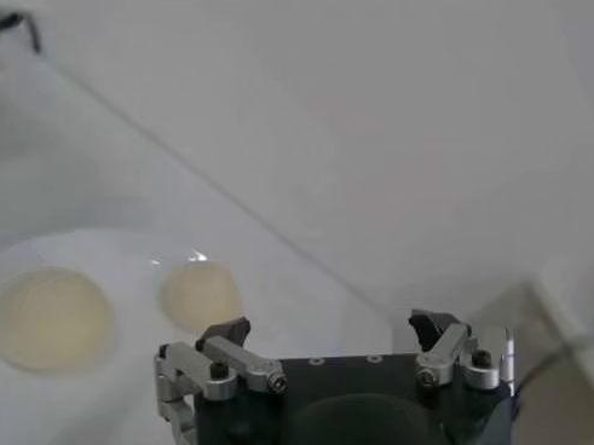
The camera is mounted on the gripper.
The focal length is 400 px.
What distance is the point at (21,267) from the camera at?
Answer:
It's 13 inches away.
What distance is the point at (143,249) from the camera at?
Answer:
It's 17 inches away.
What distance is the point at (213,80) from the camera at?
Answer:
It's 24 inches away.
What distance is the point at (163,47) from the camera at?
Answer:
It's 24 inches away.
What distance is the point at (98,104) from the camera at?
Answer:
It's 26 inches away.
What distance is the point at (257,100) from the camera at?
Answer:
It's 24 inches away.
